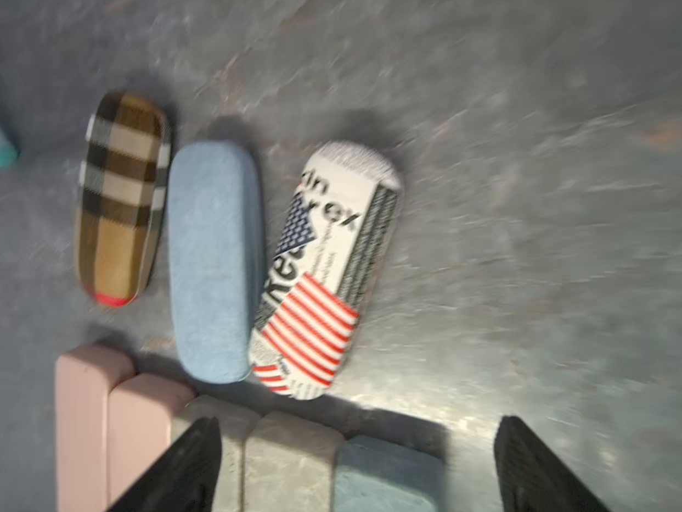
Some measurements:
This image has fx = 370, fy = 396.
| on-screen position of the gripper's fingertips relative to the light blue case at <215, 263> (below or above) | below |
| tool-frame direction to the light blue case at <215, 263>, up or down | down |
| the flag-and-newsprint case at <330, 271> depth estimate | 212 millimeters |
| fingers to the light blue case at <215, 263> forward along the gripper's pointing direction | 150 millimeters |
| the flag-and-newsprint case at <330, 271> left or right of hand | left |
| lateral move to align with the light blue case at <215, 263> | left 94 millimeters |
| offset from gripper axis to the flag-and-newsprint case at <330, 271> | left 14 millimeters; down 26 millimeters |
